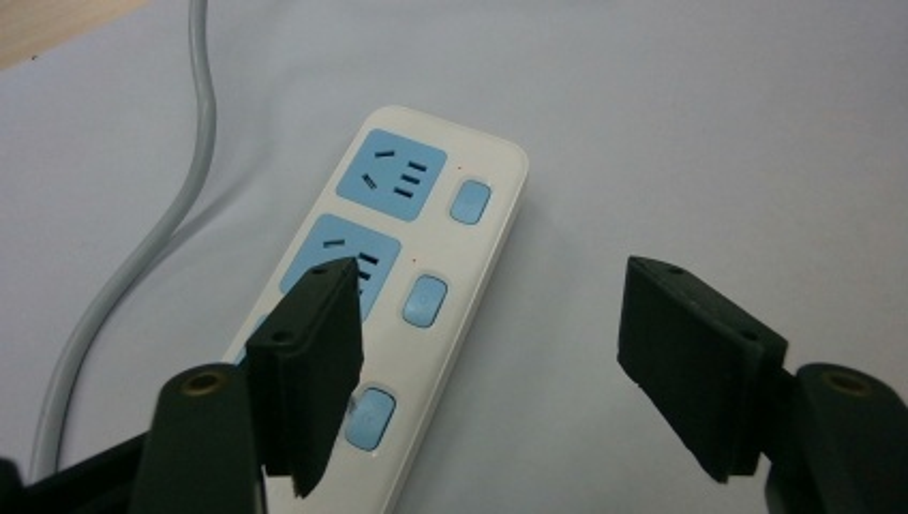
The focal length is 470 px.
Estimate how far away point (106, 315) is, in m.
0.190
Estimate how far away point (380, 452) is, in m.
0.143
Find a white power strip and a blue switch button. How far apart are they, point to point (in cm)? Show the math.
White power strip: at (414, 210), depth ≈ 17.3 cm
Blue switch button: at (429, 288), depth ≈ 16.2 cm
Difference in the image plane ≈ 2.9 cm
Depth difference = 17.3 - 16.2 = 1.1 cm
Total distance = sqrt(difference in the image plane^2 + depth difference^2) = sqrt(2.9^2 + 1.1^2) = 3.1 cm
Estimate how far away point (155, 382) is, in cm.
17.9
